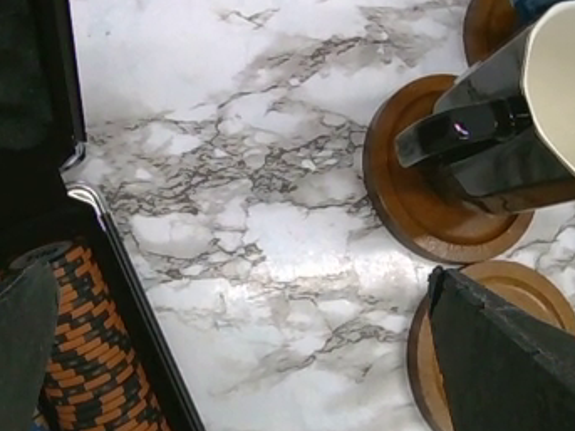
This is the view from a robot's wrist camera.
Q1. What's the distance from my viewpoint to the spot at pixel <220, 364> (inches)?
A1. 12.7

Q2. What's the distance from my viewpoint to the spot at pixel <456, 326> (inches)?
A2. 5.2

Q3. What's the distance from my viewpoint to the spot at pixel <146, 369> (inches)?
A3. 11.1

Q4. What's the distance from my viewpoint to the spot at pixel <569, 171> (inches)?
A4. 10.3

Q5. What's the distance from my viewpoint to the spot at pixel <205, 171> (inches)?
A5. 13.3

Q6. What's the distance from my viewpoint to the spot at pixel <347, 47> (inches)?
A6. 14.9

